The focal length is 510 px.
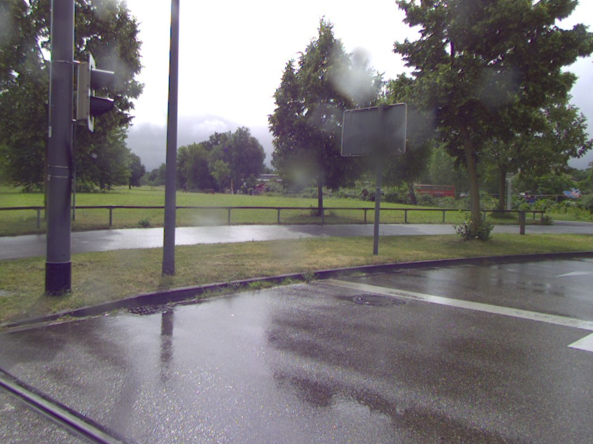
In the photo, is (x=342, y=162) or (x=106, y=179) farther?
(x=106, y=179)

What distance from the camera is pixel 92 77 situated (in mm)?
6595

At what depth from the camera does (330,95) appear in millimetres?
21661

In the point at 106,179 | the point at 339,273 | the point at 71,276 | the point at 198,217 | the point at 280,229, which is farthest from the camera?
the point at 106,179

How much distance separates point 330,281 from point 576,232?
16664mm

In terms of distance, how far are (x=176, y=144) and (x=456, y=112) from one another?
13607 mm

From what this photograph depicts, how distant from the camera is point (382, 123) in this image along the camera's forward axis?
12139mm

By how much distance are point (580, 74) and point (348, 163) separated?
878 centimetres

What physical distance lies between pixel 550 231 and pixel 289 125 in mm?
11136

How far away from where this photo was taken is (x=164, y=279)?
7.82m

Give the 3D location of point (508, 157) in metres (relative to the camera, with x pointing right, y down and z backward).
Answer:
(10.46, -3.19, -27.44)

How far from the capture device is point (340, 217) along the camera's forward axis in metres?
23.9

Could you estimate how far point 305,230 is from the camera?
17913 mm

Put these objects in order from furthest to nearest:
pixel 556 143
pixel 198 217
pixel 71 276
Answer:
pixel 556 143
pixel 198 217
pixel 71 276

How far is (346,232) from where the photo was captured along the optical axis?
1778 centimetres

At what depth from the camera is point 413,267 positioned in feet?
36.4

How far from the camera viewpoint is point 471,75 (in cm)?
1507

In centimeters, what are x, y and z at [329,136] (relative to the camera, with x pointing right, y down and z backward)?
(137, -354, -2218)

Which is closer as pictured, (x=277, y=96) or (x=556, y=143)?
(x=277, y=96)

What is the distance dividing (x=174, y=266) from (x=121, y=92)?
444 inches

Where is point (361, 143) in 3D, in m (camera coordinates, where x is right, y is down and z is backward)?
(1.54, -1.85, -12.72)

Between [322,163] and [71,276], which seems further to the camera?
[322,163]

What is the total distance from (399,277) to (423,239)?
7308 millimetres
